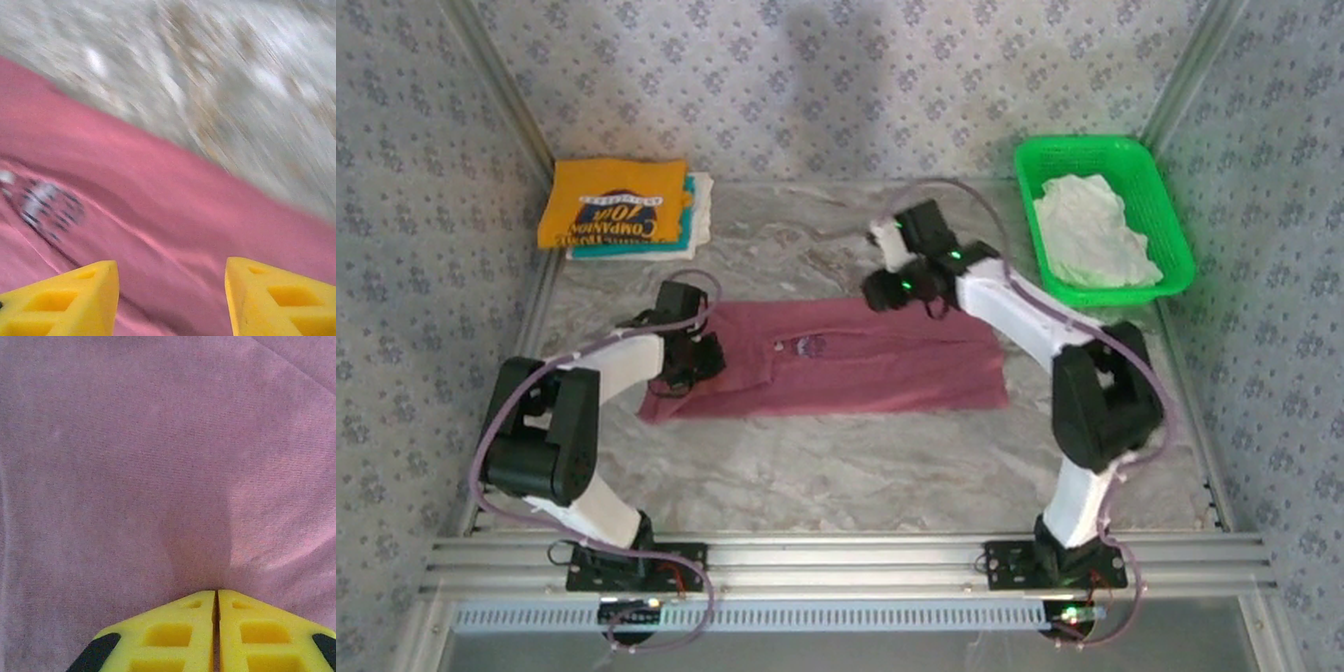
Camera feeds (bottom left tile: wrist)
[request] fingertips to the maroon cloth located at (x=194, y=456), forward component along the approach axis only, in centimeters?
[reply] Something like 1.6 centimeters.
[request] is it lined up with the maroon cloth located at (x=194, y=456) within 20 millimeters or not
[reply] no
